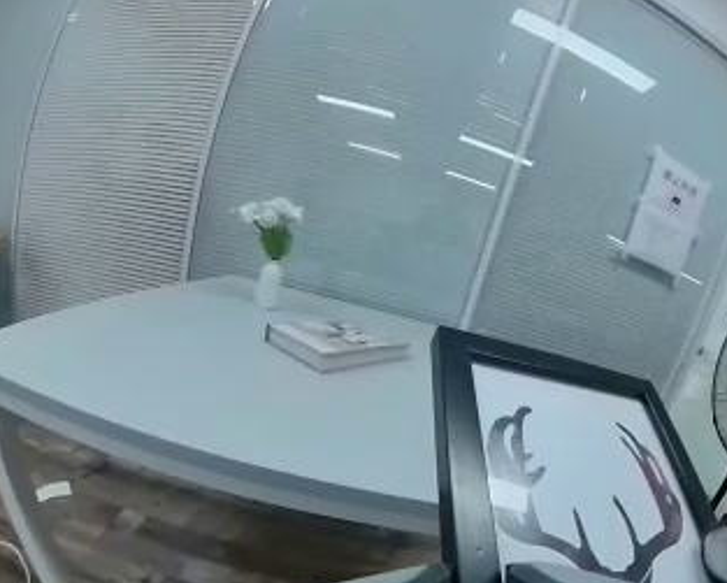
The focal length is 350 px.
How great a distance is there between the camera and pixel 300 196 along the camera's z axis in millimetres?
1333

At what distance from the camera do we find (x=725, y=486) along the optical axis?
756 millimetres

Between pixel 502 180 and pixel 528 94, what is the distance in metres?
0.346

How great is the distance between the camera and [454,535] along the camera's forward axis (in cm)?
9.3

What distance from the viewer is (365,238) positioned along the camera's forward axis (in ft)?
4.314

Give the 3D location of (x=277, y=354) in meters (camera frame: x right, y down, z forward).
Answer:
(-0.159, 0.109, 0.659)

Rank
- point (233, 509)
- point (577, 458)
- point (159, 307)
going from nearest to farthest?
point (577, 458) → point (159, 307) → point (233, 509)

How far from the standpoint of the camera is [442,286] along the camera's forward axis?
128.9 cm

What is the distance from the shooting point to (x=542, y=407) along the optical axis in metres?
0.132

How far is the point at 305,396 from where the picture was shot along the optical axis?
511 mm

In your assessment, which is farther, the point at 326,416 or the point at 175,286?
the point at 175,286

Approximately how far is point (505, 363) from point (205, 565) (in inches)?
47.83

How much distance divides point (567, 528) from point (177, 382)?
51.7cm

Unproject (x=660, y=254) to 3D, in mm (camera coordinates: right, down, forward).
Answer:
(1185, -236, 1149)

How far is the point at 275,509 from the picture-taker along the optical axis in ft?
3.845

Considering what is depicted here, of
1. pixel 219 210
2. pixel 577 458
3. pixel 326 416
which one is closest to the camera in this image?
pixel 577 458

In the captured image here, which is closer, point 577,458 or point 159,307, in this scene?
point 577,458

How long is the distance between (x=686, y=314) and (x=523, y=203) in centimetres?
92.0

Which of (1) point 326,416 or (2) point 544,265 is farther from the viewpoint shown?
(2) point 544,265

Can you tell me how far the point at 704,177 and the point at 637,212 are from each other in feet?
1.348

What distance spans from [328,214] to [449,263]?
461 mm

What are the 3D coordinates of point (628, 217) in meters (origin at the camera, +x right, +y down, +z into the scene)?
(1.002, -0.362, 1.167)

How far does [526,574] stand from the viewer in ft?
0.222
